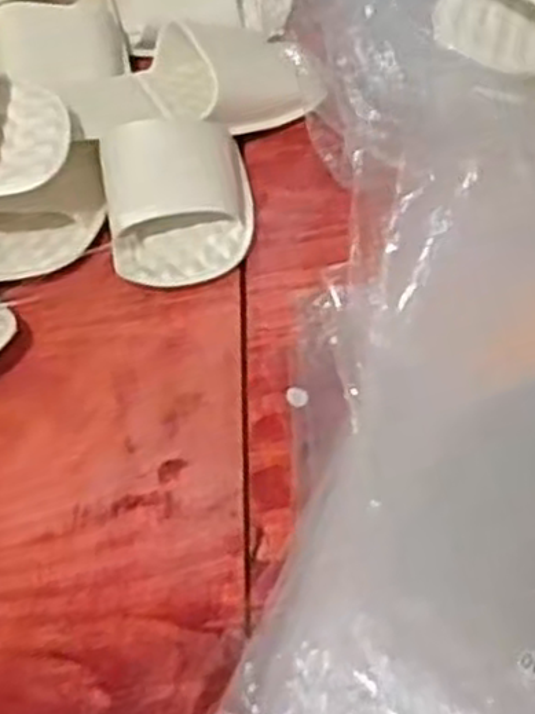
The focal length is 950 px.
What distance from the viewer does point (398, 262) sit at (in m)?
0.536

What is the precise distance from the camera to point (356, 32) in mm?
739

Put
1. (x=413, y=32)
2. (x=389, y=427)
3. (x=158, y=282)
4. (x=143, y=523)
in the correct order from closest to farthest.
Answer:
(x=389, y=427) → (x=143, y=523) → (x=158, y=282) → (x=413, y=32)

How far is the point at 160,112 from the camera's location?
0.712 m

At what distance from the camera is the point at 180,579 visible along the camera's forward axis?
527mm

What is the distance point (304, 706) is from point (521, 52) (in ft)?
1.470

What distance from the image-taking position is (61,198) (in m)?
0.680

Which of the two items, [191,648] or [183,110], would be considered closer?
[191,648]

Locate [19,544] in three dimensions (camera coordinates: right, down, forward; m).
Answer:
(-0.137, 0.103, 0.554)

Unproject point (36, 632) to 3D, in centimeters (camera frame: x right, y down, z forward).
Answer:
(-12.0, 14.3, 52.3)

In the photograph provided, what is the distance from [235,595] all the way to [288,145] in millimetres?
356

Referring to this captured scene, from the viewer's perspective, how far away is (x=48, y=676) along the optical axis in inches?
20.05

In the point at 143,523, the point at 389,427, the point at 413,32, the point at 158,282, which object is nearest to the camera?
the point at 389,427

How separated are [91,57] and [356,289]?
0.353 metres

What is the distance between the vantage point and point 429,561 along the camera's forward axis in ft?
1.504

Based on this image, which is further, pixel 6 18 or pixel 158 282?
pixel 6 18

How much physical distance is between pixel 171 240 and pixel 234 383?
0.129m

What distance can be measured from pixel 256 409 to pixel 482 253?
167mm

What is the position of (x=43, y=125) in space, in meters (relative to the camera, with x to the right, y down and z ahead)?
(-0.149, -0.156, 0.642)

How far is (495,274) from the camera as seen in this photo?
0.531 metres

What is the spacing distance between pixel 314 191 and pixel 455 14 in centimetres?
16.3

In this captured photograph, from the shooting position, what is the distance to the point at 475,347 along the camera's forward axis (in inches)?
20.44

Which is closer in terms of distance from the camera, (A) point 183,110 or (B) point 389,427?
(B) point 389,427
